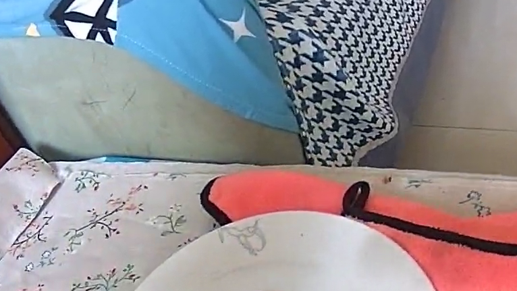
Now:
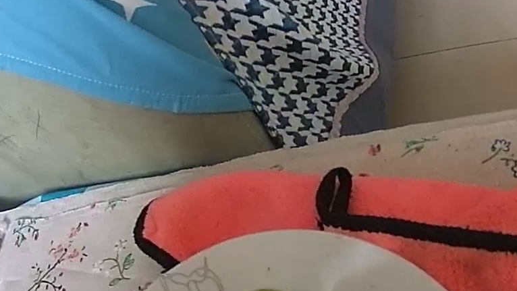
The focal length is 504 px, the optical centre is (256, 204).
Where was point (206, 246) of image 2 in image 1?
[258, 213]
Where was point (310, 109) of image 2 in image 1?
[338, 145]
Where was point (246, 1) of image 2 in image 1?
[314, 49]
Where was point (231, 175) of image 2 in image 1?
[283, 172]
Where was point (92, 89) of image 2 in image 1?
[191, 84]
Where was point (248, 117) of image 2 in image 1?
[294, 138]
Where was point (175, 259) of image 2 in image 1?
[230, 219]
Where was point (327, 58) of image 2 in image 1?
[361, 109]
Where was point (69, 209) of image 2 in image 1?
[132, 173]
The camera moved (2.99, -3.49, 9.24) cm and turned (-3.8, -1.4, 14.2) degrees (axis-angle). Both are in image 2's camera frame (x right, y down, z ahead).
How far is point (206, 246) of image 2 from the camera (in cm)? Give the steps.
Match in image 1: (258, 213)
Lens distortion: small
Without the rotation = (258, 213) rotated by (3.8, 1.4, -14.2) degrees = (268, 178)
Disparity in y = 178 - 246 = -68 px
Pixels from centre = 178 - 204 = -26 px
Depth = (focal length × move down - pixels from centre × move ahead) / disparity = (504 × (-3.49) - (-26) × 9.24) / (-68) = (-1758.96 - (-240.24)) / (-68) = -1518.72 / (-68) = 22.3 cm
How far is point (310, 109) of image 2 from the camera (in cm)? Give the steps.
Match in image 1: (338, 145)
Lens distortion: small
Without the rotation = (338, 145) rotated by (3.8, 1.4, -14.2) degrees = (330, 91)
Disparity in x = 330 - 310 = 20 px
Pixels from centre = 330 - 256 = 74 px
Depth = (focal length × move right - pixels from centre × move ahead) / disparity = (504 × 2.99 - 74 × 9.24) / 20 = (1506.96 - 683.76) / 20 = 823.2 / 20 = 41.2 cm
